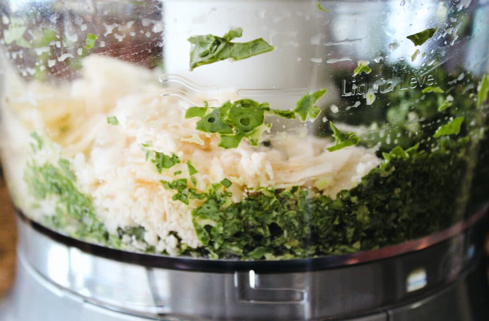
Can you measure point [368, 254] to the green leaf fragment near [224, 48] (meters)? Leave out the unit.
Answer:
0.11
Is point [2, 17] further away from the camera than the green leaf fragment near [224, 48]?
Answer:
Yes
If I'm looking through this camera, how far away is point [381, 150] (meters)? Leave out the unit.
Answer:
0.29
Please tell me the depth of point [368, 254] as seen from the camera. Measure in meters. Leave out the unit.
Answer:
0.30
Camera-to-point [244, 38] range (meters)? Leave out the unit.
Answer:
0.27
